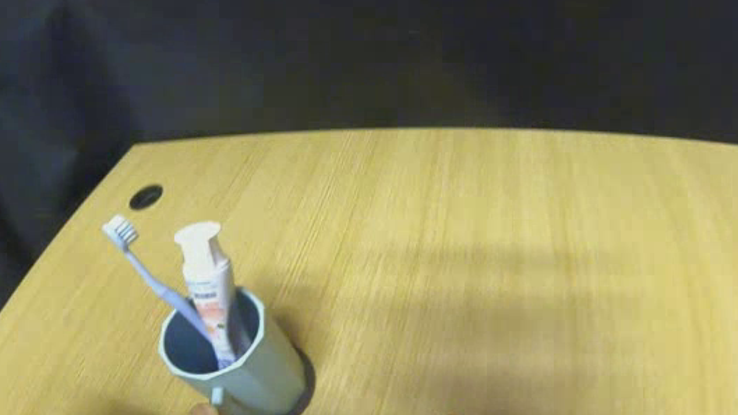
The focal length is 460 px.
**So how far away from us is the spot at <547, 207> in this picture?
A. 4 cm
B. 9 cm
C. 42 cm
D. 19 cm**
C. 42 cm

**the depth at the spot at <258, 25>?
A. 41 cm
B. 9 cm
C. 19 cm
D. 88 cm**
A. 41 cm

**Estimate the camera's range to the spot at <638, 169>.
A. 22 cm
B. 43 cm
C. 11 cm**
B. 43 cm

